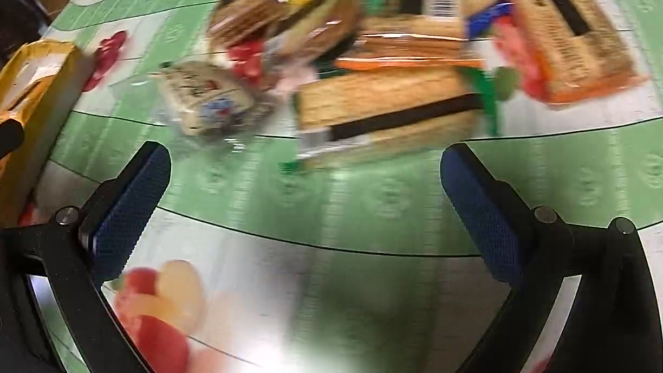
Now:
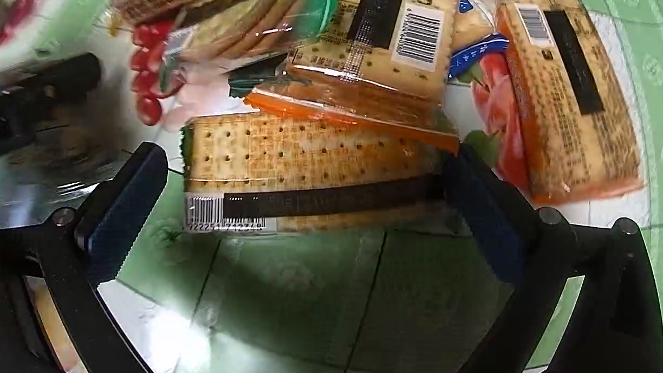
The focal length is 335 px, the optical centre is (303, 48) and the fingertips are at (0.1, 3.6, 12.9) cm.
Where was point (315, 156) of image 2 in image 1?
[387, 93]
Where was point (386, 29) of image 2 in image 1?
[419, 3]
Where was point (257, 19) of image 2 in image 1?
[333, 13]
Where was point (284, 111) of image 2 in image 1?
[362, 68]
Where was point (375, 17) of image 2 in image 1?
out of view
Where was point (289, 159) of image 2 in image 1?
[370, 98]
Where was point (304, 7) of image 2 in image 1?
[364, 0]
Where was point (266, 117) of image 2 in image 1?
[349, 76]
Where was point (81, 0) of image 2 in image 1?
[168, 40]
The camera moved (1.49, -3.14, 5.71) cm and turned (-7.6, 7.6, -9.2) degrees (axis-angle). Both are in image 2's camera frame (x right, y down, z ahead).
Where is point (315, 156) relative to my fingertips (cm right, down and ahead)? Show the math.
Match in image 1: (387, 93)
Lens distortion: small
With the camera's turn undone = (387, 93) rotated by (7.6, -7.6, 9.2) degrees = (336, 57)
Shift in y = 57 - 156 = -99 px
Pixels from centre = 57 - 48 = 9 px
Depth = (focal length * move down - pixels from centre * move ahead) / shift = (335 * (-3.14) - 9 * 5.71) / (-99) = (-1051.9 - 51.39) / (-99) = -1103.29 / (-99) = 11.1 cm
Right of the camera = (x - centre x) * depth / focal length = (315 - 303) * 11.1 / 335 = 0.4 cm
Down from the camera = (y - centre y) * depth / focal length = (156 - 48) * 11.1 / 335 = 3.6 cm
From the fingertips = (right, down, depth) - fingertips = (0.4, 3.6, 11.1) - (0.1, 3.6, 12.9) = (0.3, 0.0, -1.8) cm
Would the fingertips close on that exact spot? yes
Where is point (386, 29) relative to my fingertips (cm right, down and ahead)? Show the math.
Match in image 1: (419, 3)
Lens distortion: small
With the camera's turn undone = (419, 3) rotated by (7.6, -7.6, 9.2) degrees = (382, -25)
Shift in y = -25 - 29 = -54 px
Pixels from centre = -25 - 48 = -73 px
Depth = (focal length * move down - pixels from centre * move ahead) / shift = (335 * (-3.14) - (-73) * 5.71) / (-54) = (-1051.9 - (-416.83)) / (-54) = -635.07 / (-54) = 11.8 cm
Right of the camera = (x - centre x) * depth / focal length = (386 - 303) * 11.8 / 335 = 2.9 cm
Down from the camera = (y - centre y) * depth / focal length = (29 - 48) * 11.8 / 335 = -0.7 cm
From the fingertips = (right, down, depth) - fingertips = (2.9, -0.7, 11.8) - (0.1, 3.6, 12.9) = (2.8, -4.3, -1.1) cm
Would the fingertips close on that exact spot? no
